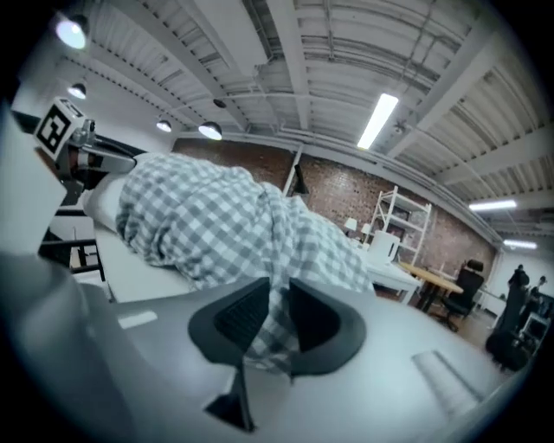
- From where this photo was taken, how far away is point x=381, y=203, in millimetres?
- Depth: 2533 millimetres.
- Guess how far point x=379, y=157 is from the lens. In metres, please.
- Depth: 2.244 metres.
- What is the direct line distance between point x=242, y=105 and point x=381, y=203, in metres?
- Roughly 4.058 metres.
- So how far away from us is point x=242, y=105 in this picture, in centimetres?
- Looks like 262.9 centimetres.
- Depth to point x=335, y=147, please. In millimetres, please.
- 2585 millimetres.
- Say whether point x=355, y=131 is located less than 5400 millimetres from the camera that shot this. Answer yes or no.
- Yes.
